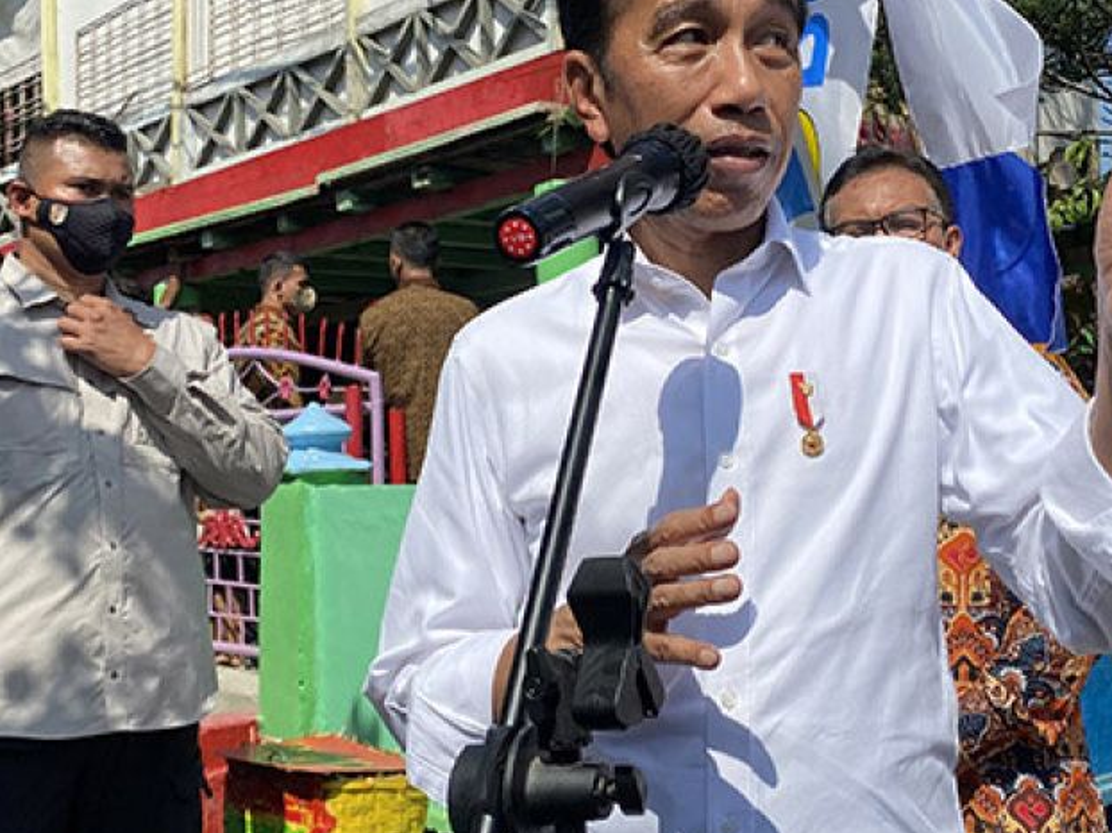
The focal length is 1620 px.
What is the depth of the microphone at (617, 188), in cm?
136.7
